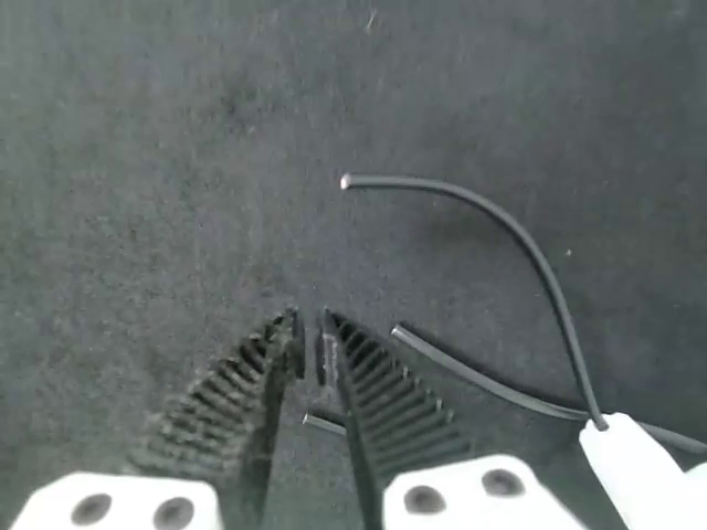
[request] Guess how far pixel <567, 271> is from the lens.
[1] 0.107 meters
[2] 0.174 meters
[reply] 2
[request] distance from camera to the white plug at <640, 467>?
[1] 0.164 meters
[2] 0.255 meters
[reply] 1
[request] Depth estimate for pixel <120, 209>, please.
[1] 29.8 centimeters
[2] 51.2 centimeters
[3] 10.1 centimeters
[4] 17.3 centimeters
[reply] 4
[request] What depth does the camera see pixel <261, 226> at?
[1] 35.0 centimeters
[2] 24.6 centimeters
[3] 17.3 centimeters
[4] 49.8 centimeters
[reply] 3
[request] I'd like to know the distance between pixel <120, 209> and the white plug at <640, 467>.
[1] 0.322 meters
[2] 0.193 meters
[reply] 2
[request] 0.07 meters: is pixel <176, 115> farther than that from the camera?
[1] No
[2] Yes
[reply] 2
